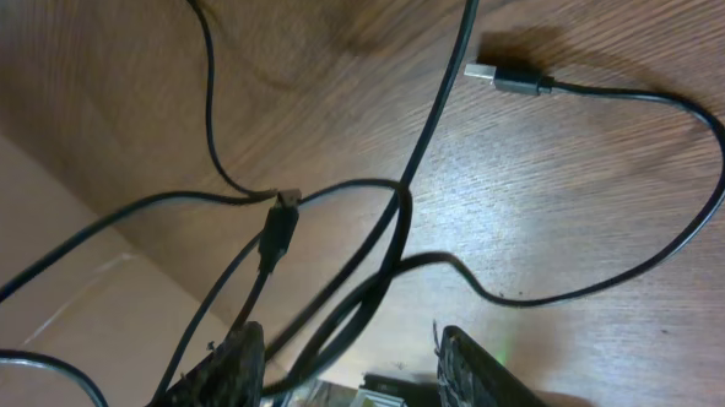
The spot at pixel 650,184 is how far from the camera? -> around 166 mm
Which one's nearer, the spot at pixel 595,72 or the spot at pixel 467,281? -> the spot at pixel 595,72
Would the spot at pixel 508,159 be farther from the viewpoint than the spot at pixel 364,358? Return a boolean. -> false
Which object lies further away from the lens, the spot at pixel 226,50 or the spot at pixel 188,269? -> the spot at pixel 188,269
